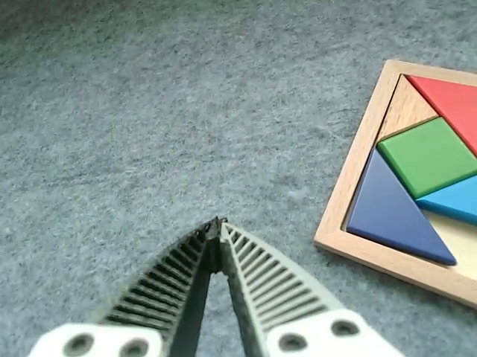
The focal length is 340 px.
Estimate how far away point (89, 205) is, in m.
0.214
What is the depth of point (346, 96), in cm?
20.7
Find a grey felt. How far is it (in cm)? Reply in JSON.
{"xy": [156, 117], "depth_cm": 23.4}
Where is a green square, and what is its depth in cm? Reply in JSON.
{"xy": [428, 155], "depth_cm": 16.7}
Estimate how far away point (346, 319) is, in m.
0.077
